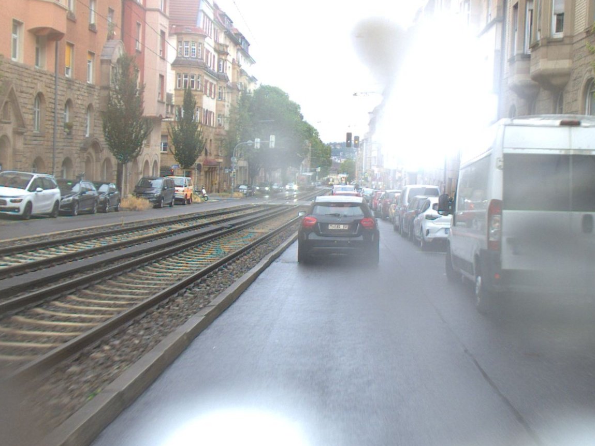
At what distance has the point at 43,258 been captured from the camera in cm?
1837

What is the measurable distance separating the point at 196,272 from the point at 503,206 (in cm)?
808

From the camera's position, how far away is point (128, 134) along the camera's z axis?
159ft

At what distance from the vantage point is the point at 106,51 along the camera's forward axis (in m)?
55.9

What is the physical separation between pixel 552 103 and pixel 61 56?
97.6 feet

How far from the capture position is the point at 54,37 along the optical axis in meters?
44.0

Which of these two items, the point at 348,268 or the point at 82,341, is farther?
the point at 348,268

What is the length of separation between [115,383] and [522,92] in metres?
25.7

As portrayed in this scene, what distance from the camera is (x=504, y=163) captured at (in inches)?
401

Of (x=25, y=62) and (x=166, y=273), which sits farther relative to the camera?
(x=25, y=62)

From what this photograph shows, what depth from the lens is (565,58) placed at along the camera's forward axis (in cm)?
2517

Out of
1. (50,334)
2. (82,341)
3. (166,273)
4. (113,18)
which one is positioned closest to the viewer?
(82,341)

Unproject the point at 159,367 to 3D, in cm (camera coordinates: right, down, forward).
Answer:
(-113, 113, 700)

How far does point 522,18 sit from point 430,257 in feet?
38.5

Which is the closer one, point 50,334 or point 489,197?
point 50,334

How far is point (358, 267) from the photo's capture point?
18.2 m

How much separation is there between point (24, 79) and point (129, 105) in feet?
24.4

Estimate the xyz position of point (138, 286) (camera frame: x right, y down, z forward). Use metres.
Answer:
(-2.63, 1.00, 14.04)

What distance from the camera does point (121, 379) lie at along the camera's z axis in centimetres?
619

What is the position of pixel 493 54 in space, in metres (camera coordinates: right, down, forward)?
(9.42, -7.72, 39.59)

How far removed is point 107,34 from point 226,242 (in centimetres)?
3333

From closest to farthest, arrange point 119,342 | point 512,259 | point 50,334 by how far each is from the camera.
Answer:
point 119,342 < point 50,334 < point 512,259

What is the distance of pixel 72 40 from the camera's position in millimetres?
49184
